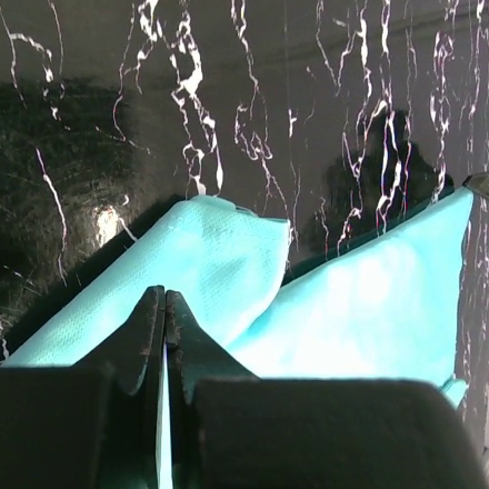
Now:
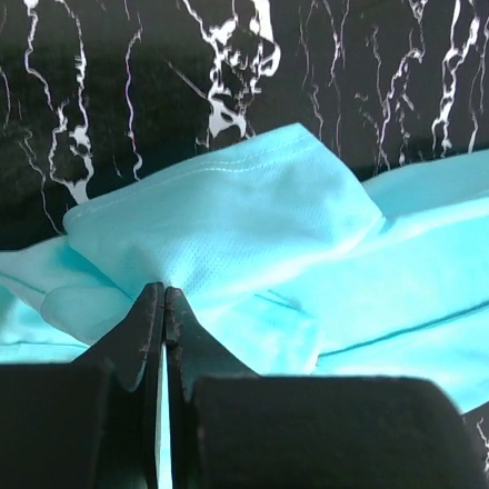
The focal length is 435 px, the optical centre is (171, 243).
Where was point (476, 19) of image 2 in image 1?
[399, 163]
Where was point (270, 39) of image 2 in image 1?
hidden
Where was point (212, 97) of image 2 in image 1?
hidden
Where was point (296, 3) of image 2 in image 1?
[251, 200]
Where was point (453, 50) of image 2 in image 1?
[384, 197]
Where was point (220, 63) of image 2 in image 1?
hidden
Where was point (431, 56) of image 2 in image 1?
[367, 208]
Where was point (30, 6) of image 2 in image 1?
out of view
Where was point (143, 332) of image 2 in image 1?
on the gripper
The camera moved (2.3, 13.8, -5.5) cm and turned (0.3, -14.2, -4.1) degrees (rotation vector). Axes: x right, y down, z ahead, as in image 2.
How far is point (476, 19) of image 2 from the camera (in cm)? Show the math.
Same point in image 1: (399, 163)
Lens distortion: small
With the camera's turn undone = (399, 163) rotated by (-0.3, 14.2, 4.1) degrees = (567, 174)
Parallax in y = 174 - 19 = 155 px
Pixels from centre = 174 - 243 = -69 px
Depth = (focal length * move down - pixels from centre * move ahead) / parallax = (435 * 13.8 - (-69) * (-5.5)) / 155 = (6003 - 379.5) / 155 = 5623.5 / 155 = 36.3 cm
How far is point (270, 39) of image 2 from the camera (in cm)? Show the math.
Same point in image 1: hidden, so can't triangulate
Depth: about 27.5 cm
